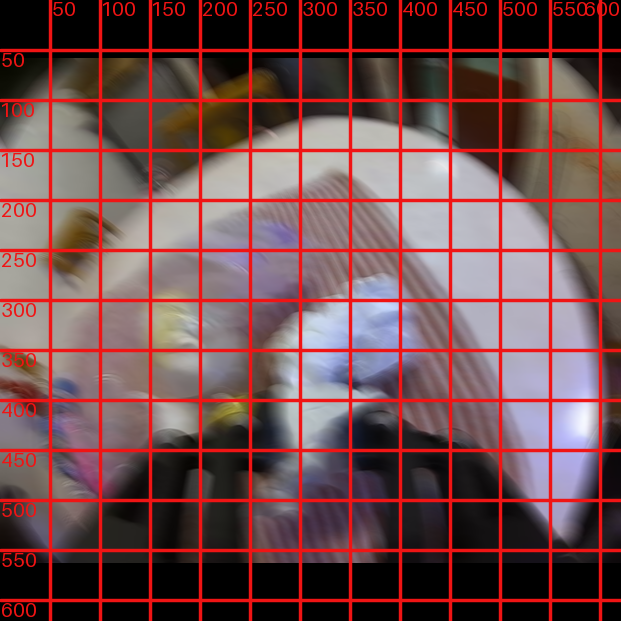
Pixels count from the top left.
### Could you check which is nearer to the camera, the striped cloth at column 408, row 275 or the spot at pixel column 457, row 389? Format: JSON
{"value": "spot at pixel column 457, row 389"}

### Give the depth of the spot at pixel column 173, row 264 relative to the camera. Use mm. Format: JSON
{"value_mm": 155}

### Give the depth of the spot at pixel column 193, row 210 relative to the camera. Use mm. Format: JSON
{"value_mm": 342}

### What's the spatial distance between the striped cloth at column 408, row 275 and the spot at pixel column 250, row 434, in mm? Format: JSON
{"value_mm": 145}

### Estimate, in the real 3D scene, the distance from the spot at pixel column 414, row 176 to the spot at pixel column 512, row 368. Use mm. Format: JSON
{"value_mm": 222}

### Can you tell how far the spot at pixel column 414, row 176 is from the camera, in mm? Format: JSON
{"value_mm": 221}

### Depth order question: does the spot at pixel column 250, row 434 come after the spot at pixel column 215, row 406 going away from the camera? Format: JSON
{"value": false}

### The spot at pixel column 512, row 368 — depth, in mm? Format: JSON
{"value_mm": 108}

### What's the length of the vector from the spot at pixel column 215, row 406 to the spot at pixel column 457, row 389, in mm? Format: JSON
{"value_mm": 152}

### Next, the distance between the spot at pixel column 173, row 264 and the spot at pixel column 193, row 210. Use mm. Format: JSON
{"value_mm": 253}

